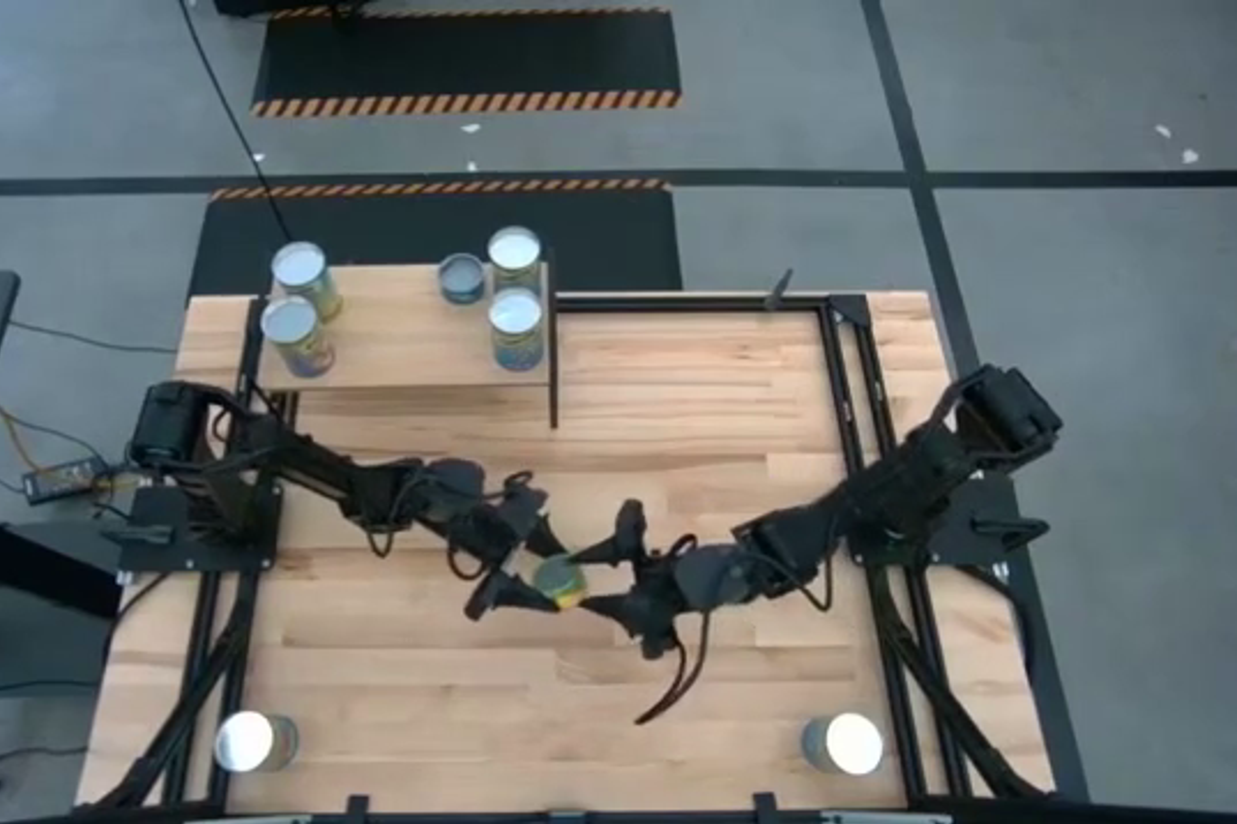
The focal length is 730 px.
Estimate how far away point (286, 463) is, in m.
0.724
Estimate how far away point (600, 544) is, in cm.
85.1
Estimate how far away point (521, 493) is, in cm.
84.1
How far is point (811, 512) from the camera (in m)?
0.748
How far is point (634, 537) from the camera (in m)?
0.791
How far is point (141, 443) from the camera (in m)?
0.664
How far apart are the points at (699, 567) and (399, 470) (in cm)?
36.9
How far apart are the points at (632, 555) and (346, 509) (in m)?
0.325
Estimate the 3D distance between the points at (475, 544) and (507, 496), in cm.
6.8
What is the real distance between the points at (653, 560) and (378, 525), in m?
0.312
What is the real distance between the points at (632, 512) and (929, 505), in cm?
37.1
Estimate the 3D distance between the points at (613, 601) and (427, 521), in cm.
23.9
